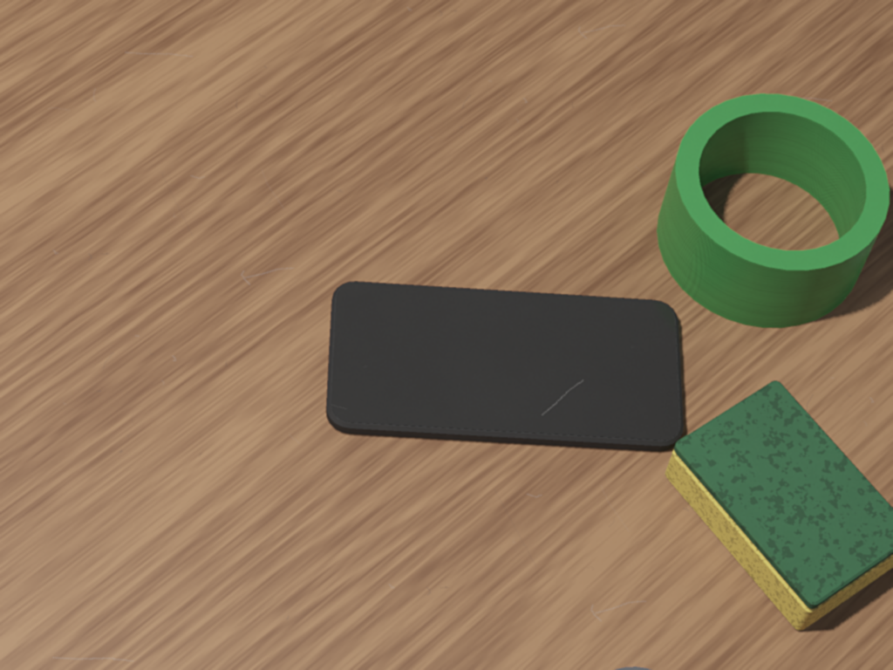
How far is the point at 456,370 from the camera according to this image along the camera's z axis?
0.948 metres

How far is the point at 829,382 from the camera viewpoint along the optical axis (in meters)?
0.972

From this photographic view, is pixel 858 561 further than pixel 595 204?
No

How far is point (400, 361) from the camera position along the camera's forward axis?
0.948m

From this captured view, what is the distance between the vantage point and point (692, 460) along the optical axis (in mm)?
912

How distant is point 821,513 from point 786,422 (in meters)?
0.044

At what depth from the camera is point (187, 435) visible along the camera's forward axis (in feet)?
3.047

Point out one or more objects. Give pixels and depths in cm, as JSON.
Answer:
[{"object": "phone", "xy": [504, 366], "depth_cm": 95.2}]

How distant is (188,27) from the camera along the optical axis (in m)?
1.045

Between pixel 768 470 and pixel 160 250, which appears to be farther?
pixel 160 250

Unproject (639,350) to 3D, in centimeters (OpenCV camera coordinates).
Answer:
(8.5, 0.7, 96.2)

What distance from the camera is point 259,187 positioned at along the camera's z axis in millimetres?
1000

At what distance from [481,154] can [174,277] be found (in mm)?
158

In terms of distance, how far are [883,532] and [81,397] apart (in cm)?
34.4

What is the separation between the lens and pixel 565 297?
3.193ft

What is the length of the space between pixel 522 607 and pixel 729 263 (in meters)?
0.179

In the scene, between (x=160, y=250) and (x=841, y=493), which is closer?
(x=841, y=493)

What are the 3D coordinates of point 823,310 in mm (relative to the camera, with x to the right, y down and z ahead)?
(171, -11, 985)
